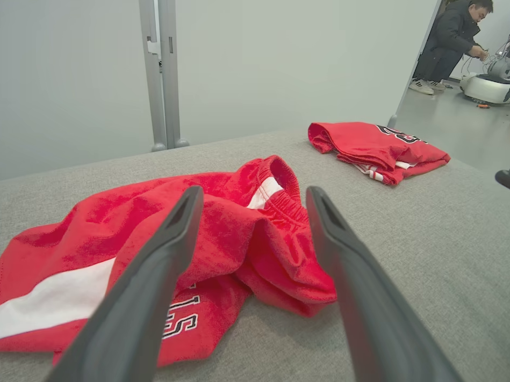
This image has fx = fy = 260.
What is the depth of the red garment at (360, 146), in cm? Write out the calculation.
Real span ≈ 21.0 cm
Opposite edges: (308, 129), (430, 170)
Apparent span = √((430 − 308)² + (170 − 129)²) = 129 px
Distance from the camera = focal length × real span ÷ apparent span = 260 × 21.0 ÷ 129 = 42.3 cm
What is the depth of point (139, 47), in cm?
58.1
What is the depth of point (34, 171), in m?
0.59
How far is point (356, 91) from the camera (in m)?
1.05
